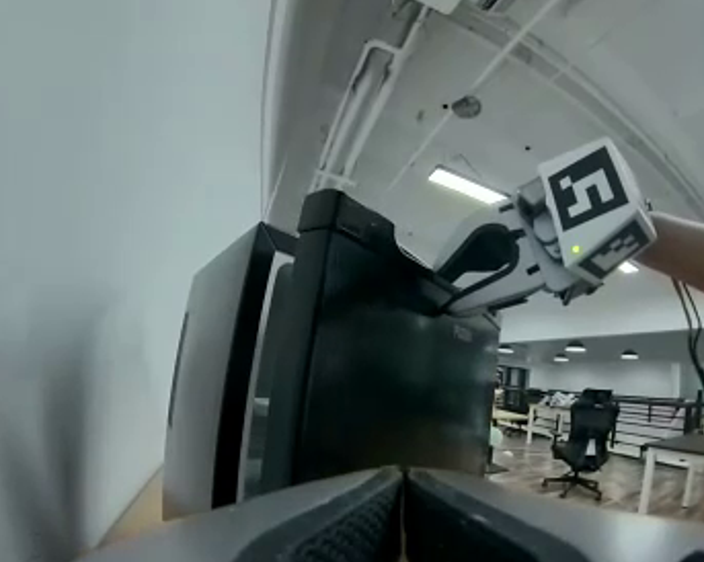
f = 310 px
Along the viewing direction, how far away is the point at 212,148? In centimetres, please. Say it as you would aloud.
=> Eighty-seven centimetres.
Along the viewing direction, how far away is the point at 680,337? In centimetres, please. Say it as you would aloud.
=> Three hundred thirty-four centimetres.
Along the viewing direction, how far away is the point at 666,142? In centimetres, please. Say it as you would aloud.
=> Two hundred centimetres.
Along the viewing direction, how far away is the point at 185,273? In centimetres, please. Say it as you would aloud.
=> Eighty-eight centimetres.
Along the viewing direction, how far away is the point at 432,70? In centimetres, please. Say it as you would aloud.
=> Two hundred forty-seven centimetres.
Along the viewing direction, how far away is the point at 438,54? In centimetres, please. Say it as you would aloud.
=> Two hundred twenty-nine centimetres.
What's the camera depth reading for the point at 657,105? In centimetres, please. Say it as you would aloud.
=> One hundred seventy-three centimetres.
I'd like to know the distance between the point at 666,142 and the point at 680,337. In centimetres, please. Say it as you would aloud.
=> Three hundred fifty-five centimetres.
